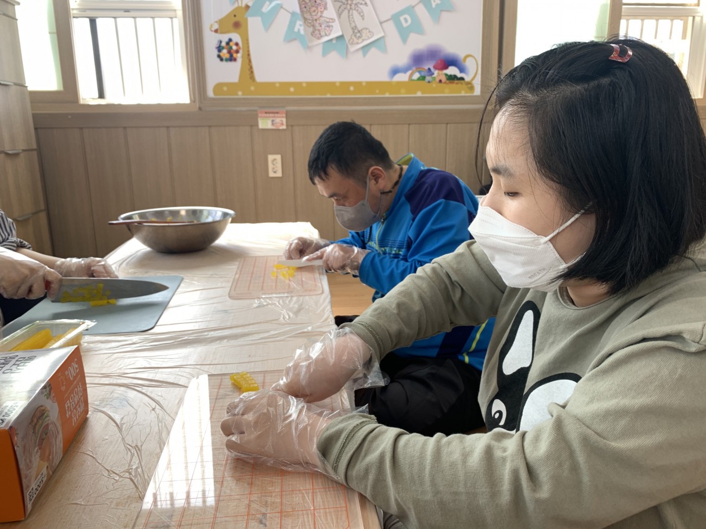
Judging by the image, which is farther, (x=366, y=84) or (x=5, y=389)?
(x=366, y=84)

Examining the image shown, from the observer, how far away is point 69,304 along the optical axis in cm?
108

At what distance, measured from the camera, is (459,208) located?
1278 millimetres

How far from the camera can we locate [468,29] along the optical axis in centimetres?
258

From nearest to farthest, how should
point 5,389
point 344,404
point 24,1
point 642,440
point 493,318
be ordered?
1. point 642,440
2. point 5,389
3. point 344,404
4. point 493,318
5. point 24,1

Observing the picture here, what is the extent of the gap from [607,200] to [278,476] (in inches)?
17.5

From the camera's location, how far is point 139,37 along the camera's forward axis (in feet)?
8.48

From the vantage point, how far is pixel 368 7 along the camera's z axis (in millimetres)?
2496

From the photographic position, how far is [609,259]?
21.4 inches

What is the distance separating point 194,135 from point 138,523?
232cm

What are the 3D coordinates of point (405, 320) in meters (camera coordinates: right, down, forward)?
(0.08, 0.09, 0.82)

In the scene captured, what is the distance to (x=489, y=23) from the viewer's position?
2.58 meters

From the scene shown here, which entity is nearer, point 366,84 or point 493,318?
point 493,318

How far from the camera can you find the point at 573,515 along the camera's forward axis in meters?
0.45

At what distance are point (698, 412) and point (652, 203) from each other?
20cm

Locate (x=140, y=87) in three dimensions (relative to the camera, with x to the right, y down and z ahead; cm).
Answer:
(-107, -90, 263)

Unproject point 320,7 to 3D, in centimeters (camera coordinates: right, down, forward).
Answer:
(-15, -122, 247)

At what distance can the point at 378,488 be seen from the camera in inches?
19.7

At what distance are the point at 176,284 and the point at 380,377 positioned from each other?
2.18ft

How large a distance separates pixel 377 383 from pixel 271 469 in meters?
0.23

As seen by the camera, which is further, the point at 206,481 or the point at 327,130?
the point at 327,130

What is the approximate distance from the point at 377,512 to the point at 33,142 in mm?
2510

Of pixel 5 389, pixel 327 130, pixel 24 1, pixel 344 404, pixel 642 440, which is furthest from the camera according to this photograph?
pixel 24 1
